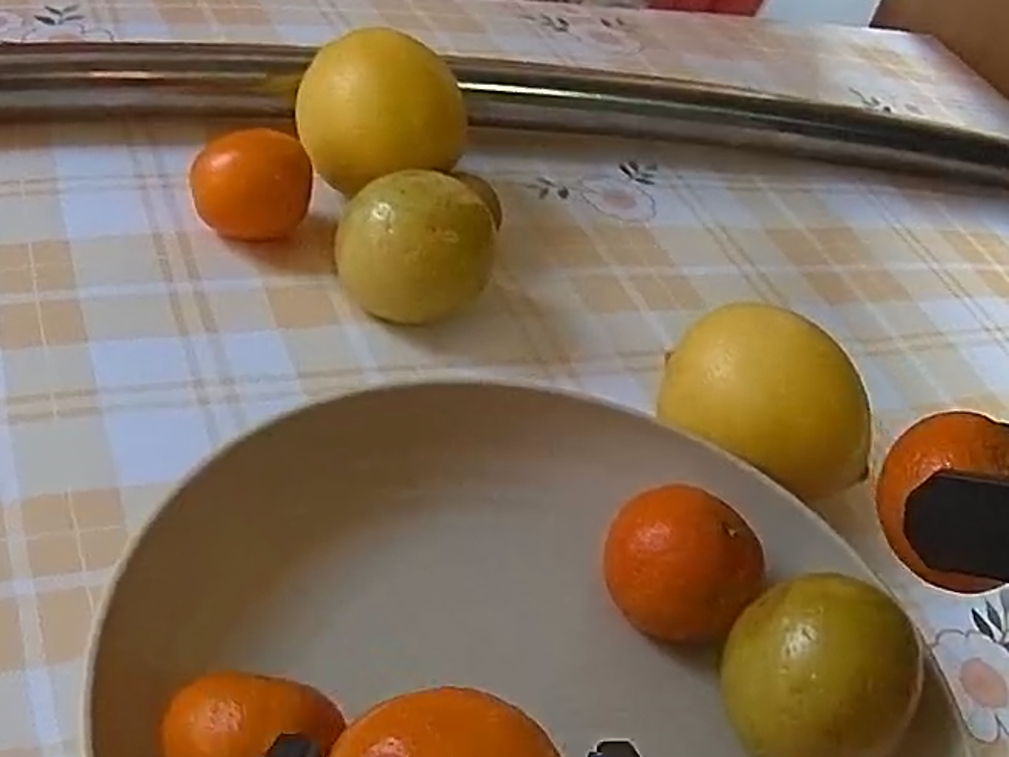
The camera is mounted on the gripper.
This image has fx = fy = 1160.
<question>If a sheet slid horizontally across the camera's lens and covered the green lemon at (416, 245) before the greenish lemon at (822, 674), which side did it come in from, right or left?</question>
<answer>left</answer>
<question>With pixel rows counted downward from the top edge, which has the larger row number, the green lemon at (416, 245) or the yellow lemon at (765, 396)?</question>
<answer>the yellow lemon</answer>
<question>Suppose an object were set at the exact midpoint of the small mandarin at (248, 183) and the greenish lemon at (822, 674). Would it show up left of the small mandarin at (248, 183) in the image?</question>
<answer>no</answer>
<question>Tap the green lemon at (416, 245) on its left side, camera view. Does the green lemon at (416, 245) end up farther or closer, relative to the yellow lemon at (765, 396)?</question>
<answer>closer</answer>
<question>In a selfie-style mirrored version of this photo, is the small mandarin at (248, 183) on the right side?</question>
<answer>yes</answer>
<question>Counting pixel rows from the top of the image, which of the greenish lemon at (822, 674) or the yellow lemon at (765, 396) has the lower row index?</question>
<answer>the yellow lemon</answer>
